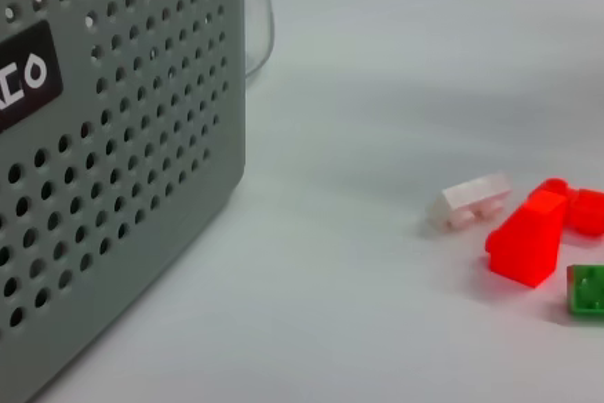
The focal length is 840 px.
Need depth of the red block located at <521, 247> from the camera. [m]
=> approximately 0.306 meters
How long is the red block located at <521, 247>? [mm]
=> approximately 33 millimeters
